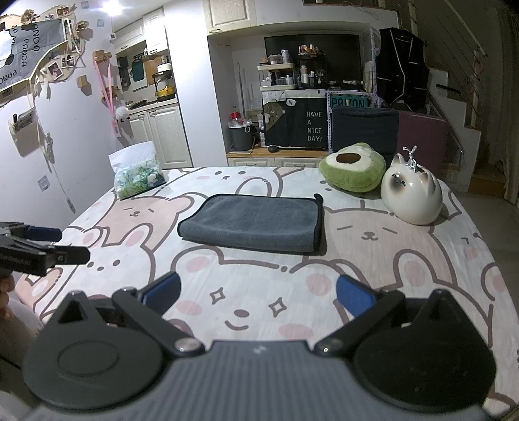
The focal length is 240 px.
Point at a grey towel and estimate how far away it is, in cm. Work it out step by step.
Location: (240, 221)
Endpoints: (179, 223), (321, 223)
Span in the image = 321 - 179 = 142 px
Physical span ≈ 29.9 cm
Depth = focal length × physical span / span in the image = 240 × 29.9 / 142 = 50.5 cm
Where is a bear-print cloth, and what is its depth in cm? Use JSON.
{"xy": [236, 294], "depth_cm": 38.0}
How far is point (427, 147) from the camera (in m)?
1.53
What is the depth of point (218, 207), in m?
0.58
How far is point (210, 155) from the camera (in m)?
2.44
